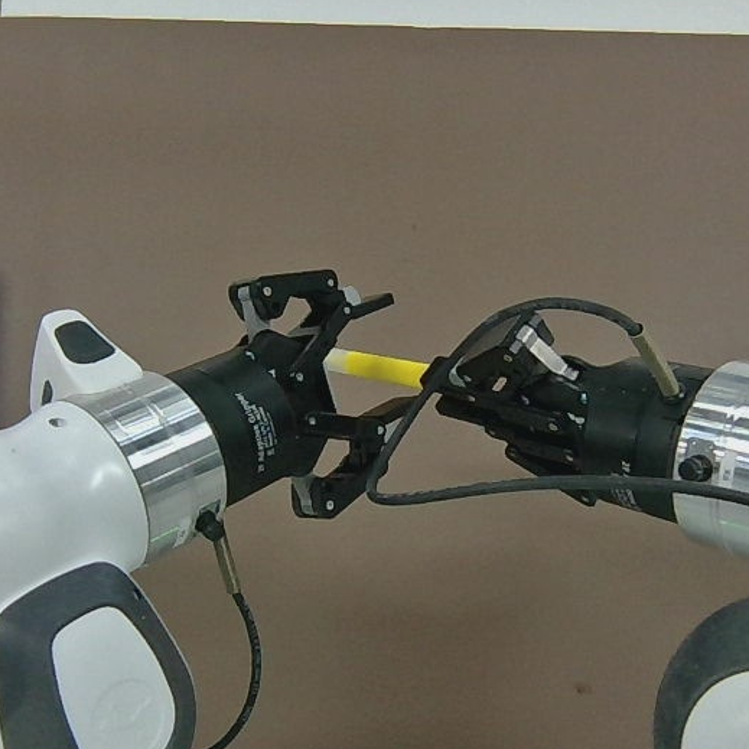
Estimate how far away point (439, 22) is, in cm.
93.3
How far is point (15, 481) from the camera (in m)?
0.408
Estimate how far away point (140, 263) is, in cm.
89.5
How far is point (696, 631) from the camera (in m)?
0.354
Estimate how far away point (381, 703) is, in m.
0.847
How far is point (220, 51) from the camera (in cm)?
92.8
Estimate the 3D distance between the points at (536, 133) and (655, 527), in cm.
38.0
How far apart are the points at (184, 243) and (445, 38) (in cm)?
31.2
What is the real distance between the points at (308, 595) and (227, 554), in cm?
7.9
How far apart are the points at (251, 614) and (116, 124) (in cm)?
46.9
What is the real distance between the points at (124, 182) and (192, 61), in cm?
13.3
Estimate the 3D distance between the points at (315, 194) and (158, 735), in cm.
60.2
